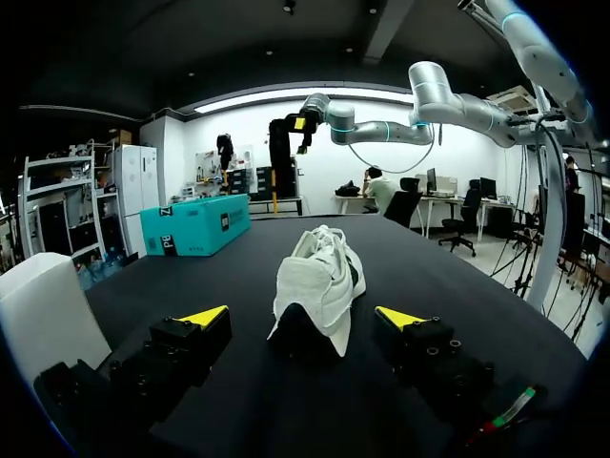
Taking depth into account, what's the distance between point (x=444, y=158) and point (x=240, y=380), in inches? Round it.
Approx. 169 in
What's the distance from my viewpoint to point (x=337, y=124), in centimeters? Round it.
Approx. 69 cm
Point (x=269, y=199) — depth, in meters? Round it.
Approx. 2.95 m
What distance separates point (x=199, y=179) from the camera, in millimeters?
Approx. 3372 mm
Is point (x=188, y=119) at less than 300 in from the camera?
Yes
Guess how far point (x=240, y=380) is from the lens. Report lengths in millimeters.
Approx. 162 mm
